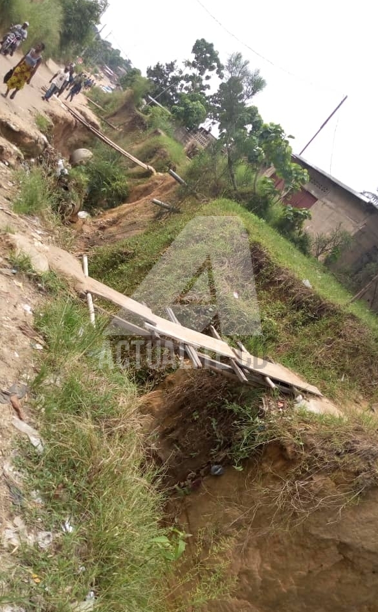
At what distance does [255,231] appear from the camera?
852 cm

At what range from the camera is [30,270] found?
13.9 ft

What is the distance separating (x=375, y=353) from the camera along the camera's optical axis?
285 inches

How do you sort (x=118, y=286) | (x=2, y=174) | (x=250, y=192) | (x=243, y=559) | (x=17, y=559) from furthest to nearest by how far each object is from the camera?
1. (x=250, y=192)
2. (x=118, y=286)
3. (x=2, y=174)
4. (x=243, y=559)
5. (x=17, y=559)

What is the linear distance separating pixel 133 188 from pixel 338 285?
612 centimetres

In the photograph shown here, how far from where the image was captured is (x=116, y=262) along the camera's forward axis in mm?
8146

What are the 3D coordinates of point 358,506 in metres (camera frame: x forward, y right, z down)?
(3.43, 1.42, 1.67)

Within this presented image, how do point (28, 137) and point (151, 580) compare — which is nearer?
point (151, 580)

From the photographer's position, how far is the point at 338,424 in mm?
3989

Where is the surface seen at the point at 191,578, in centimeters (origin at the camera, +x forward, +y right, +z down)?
(361, 2, 240)

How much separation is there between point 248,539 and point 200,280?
168 inches

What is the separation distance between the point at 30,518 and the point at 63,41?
19.2 m

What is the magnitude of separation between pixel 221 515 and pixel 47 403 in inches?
81.5

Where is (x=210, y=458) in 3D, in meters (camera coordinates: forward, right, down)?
(4.40, 0.23, 1.63)

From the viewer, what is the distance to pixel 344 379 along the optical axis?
657cm

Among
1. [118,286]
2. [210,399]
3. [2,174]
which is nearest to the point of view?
[210,399]

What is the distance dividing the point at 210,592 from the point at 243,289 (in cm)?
471

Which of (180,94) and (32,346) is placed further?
(180,94)

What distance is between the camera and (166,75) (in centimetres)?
2822

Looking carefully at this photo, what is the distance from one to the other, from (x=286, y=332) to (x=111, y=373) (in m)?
3.76

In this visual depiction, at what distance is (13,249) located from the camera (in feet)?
14.1

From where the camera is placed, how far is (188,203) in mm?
9918
